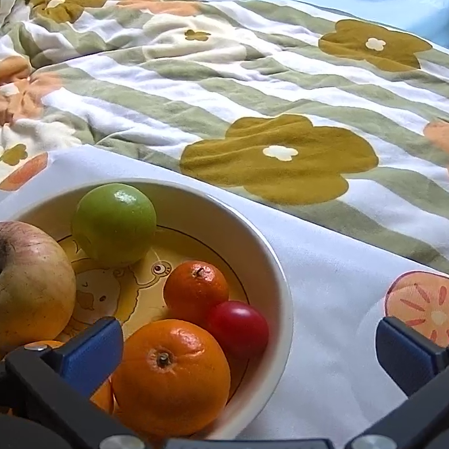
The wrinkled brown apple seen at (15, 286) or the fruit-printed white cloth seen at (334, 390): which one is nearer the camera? The wrinkled brown apple is closest.
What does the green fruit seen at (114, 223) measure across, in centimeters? My estimate is 5.0 cm.
